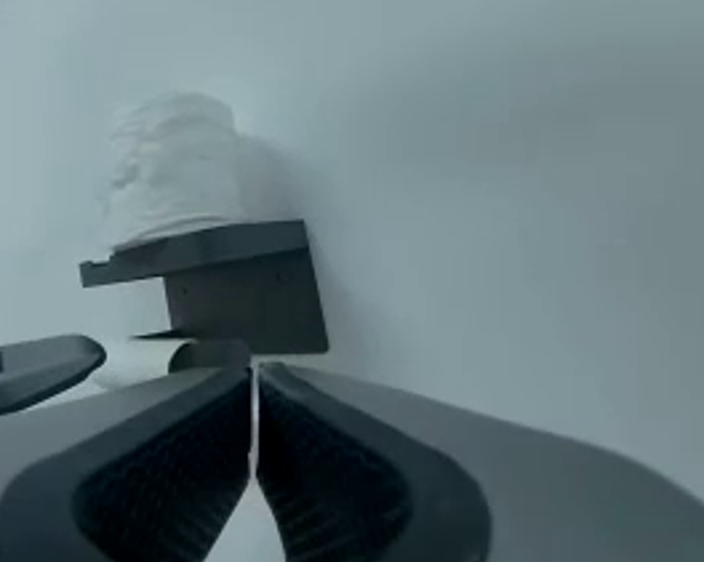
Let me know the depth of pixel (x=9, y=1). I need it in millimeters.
539 mm.
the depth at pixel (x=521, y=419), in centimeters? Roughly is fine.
25 cm.
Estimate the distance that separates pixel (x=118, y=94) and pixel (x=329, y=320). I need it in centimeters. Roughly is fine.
35 cm.
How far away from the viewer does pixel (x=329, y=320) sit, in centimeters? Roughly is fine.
30 cm.
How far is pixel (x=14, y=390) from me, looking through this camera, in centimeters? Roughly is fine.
18 cm.
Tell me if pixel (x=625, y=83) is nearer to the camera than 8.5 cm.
No.
